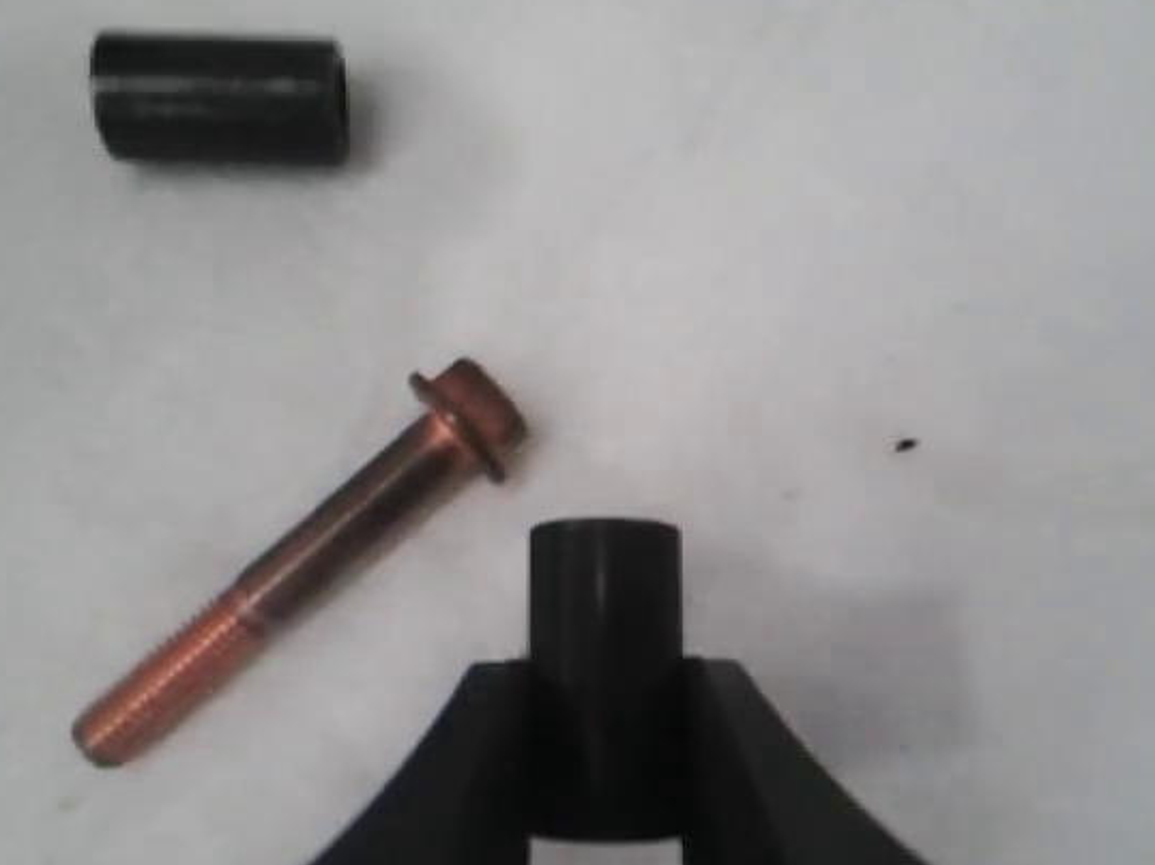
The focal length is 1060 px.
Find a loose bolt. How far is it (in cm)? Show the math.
Location: (303, 593)
Edge pixels: (132, 758), (499, 387)
Apparent size = √((499 − 132)² + (758 − 387)²) = 522 px
Actual size ≈ 7.0 cm
Distance from the camera = focal length × actual size / apparent size = 1060 × 7.0 / 522 = 14.2 cm
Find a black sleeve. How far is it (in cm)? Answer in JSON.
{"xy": [608, 580], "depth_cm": 11.5}
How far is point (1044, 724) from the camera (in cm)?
15.7
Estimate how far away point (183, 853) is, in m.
0.145
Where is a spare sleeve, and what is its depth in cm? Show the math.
Location: (220, 95)
Edge pixels: (92, 97), (345, 104)
Apparent size = √((345 − 92)² + (104 − 97)²) = 253 px
Actual size ≈ 3.3 cm
Distance from the camera = focal length × actual size / apparent size = 1060 × 3.3 / 253 = 13.8 cm
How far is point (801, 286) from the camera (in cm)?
16.5
